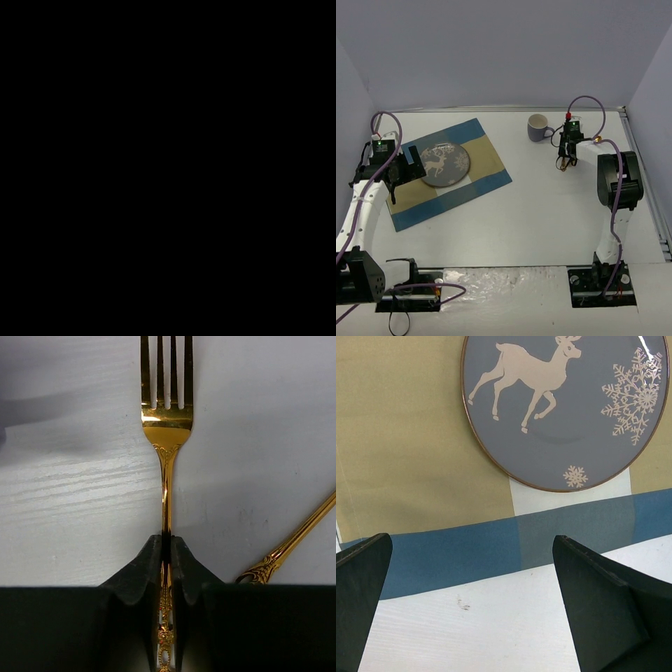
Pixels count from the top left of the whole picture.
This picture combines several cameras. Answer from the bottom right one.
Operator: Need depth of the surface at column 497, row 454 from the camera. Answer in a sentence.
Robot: By my estimate, the surface at column 497, row 454 is 0.269 m from the camera.
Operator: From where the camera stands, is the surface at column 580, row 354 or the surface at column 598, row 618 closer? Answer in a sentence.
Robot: Of the surface at column 580, row 354 and the surface at column 598, row 618, the one in front from the camera's view is the surface at column 598, row 618.
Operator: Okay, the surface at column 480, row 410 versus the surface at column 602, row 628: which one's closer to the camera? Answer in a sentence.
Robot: Depth-wise, of the surface at column 480, row 410 and the surface at column 602, row 628, the nearer is the surface at column 602, row 628.
